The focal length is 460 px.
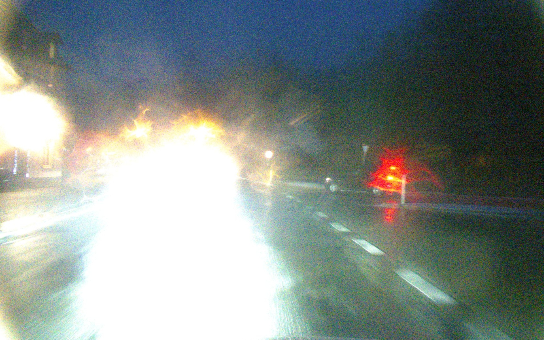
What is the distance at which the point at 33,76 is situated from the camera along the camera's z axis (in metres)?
34.2

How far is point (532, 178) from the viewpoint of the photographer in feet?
102

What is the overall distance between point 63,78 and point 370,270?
3732cm

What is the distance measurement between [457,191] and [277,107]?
19370mm

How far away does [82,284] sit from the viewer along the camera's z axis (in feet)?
20.0

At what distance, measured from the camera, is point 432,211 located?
17.9 m

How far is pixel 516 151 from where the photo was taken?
2888cm

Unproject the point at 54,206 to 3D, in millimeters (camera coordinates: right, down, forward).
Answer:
(-8498, 1449, 17522)

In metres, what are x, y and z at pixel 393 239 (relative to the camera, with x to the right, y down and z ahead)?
(2.55, 1.51, 9.98)

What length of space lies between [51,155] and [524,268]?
3714 centimetres

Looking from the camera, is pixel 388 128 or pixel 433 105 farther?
pixel 433 105

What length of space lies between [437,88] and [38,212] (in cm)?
3073

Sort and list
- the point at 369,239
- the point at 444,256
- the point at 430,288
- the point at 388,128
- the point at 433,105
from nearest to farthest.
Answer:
the point at 430,288
the point at 444,256
the point at 369,239
the point at 388,128
the point at 433,105

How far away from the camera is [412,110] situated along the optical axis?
1314 inches

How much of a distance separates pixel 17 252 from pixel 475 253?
841 centimetres

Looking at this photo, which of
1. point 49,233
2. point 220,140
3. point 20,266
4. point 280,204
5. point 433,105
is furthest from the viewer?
point 220,140

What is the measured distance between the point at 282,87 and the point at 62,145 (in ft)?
77.8

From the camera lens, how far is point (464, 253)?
8474mm

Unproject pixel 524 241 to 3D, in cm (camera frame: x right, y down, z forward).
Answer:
(544, 156, 1003)

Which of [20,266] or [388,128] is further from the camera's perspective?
[388,128]

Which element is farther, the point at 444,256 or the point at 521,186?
the point at 521,186

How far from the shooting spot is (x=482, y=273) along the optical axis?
22.7ft

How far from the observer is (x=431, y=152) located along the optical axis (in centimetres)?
3447
